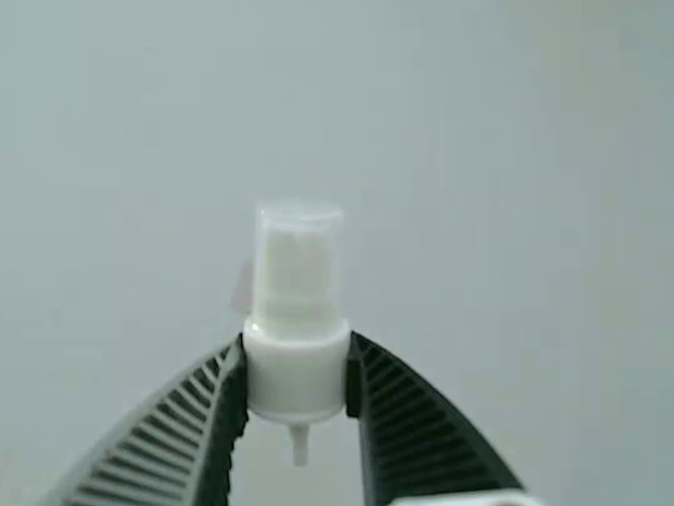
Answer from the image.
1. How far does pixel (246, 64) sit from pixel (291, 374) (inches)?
About 14.3 inches
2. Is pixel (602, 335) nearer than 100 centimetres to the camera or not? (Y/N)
Y
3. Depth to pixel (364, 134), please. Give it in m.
About 0.446 metres
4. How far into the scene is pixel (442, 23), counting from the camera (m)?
About 0.443 metres
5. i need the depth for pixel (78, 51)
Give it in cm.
About 41.9 centimetres
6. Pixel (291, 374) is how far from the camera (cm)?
About 11.9 centimetres
